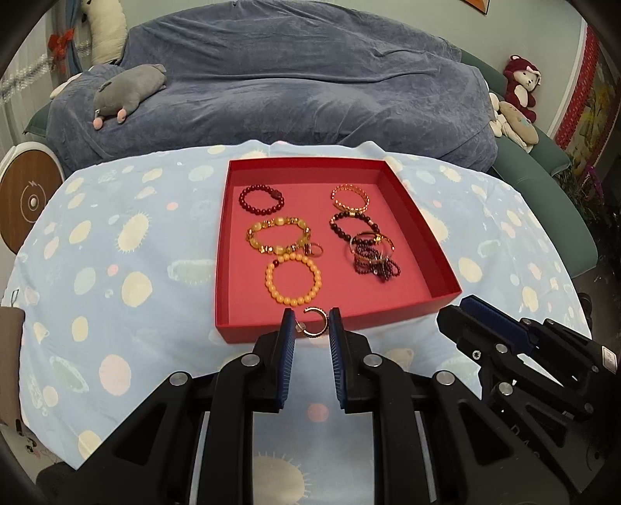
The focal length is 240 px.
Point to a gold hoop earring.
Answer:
(316,321)

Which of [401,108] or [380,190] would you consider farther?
[401,108]

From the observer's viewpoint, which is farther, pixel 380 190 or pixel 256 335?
pixel 380 190

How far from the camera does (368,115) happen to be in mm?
795

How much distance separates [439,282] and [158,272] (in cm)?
33.1

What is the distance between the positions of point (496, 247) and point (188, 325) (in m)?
0.480

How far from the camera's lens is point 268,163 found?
0.324 metres

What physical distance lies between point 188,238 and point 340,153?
1.054ft

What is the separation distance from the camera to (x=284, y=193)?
1.130 feet

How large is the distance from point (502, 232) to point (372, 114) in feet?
2.210

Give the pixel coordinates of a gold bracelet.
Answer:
(350, 197)

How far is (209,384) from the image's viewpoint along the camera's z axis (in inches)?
2.81

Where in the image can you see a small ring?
(313, 249)

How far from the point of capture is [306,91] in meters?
0.798

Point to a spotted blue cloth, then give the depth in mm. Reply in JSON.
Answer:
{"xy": [128, 249], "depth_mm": 252}

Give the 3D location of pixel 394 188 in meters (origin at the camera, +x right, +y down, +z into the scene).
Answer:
(0.124, -0.095, 0.334)

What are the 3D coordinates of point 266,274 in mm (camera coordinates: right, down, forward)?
(-48, 24, 254)

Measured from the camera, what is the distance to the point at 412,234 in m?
0.300

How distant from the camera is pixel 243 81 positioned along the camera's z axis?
0.877m

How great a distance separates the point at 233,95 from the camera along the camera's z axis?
0.744 metres

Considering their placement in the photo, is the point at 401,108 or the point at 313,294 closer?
the point at 313,294
